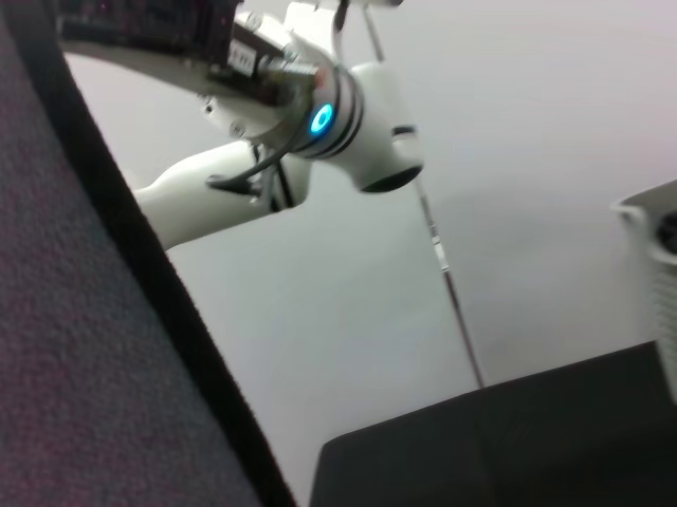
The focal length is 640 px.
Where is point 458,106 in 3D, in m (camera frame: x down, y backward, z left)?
(-0.163, -0.697, -0.123)

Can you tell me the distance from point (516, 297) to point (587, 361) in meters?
0.103

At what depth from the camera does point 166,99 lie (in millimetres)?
720

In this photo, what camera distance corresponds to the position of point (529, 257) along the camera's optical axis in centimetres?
70.9

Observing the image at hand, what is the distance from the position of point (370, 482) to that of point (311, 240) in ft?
0.877

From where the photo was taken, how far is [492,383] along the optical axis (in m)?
0.733

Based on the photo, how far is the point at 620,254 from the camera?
700mm

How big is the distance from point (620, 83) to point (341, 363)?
1.424ft

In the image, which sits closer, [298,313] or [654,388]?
[654,388]

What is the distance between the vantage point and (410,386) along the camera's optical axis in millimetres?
747

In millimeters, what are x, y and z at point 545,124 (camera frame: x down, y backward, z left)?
(-142, -692, -214)

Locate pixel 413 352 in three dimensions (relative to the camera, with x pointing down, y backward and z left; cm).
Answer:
(11.2, -74.0, -7.8)

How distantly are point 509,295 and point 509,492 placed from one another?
242 mm

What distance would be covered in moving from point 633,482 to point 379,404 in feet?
1.037

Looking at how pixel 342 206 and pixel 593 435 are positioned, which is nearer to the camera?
pixel 593 435

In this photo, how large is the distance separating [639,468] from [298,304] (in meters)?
0.387

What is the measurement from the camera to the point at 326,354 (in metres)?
0.755

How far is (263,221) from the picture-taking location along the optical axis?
2.395 feet

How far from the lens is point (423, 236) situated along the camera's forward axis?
2.353 ft

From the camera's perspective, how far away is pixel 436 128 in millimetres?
701

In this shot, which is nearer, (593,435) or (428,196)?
(593,435)
